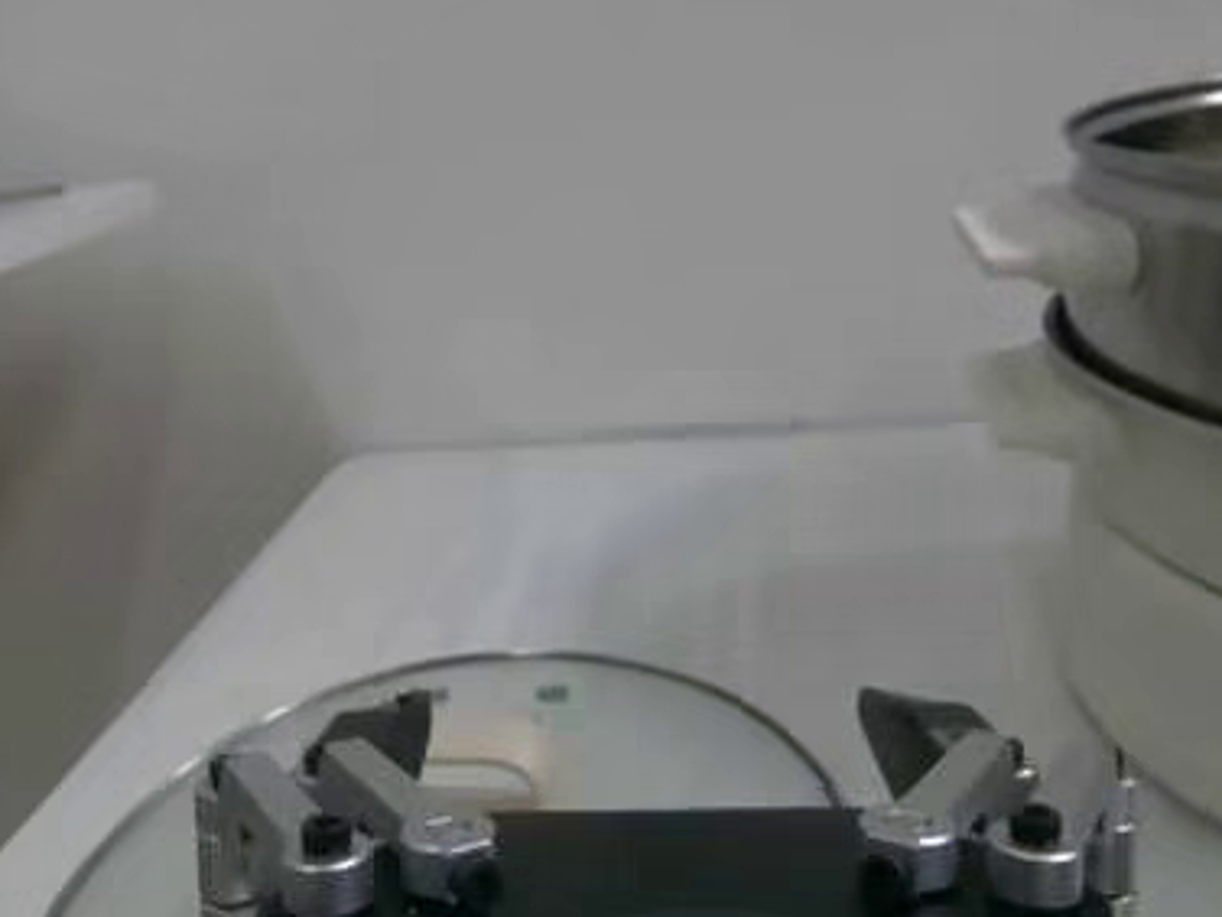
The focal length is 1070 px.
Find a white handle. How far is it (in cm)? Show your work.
Pixel: (1048, 239)
Edges: (963, 239), (1135, 239)
Apparent span = 1135 - 963 = 172 px
True span ≈ 5.3 cm
Depth = focal length * true span / apparent span = 1070 * 5.3 / 172 = 33.0 cm
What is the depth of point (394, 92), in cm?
67.1
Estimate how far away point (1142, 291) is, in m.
0.325
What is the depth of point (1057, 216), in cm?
34.9
